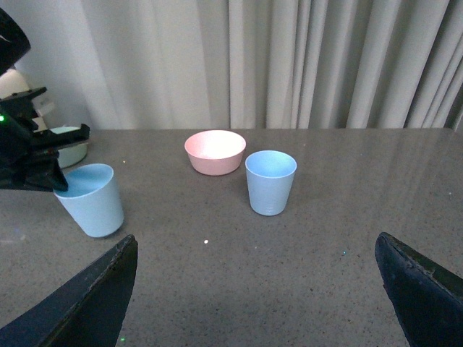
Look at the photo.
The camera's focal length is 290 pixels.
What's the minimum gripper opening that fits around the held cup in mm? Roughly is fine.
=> 73
